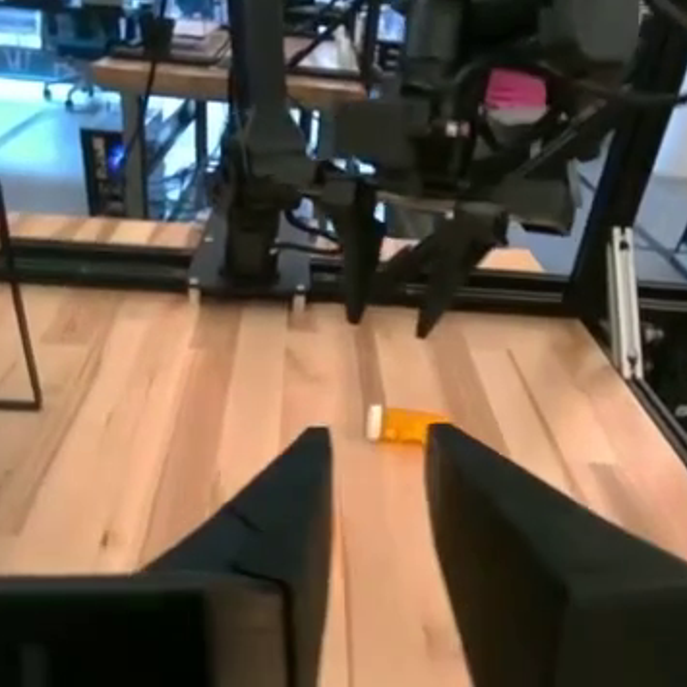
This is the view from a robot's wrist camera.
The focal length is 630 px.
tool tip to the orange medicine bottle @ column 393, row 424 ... 38cm.
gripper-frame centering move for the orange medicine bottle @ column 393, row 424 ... 5cm to the right, 17cm down.
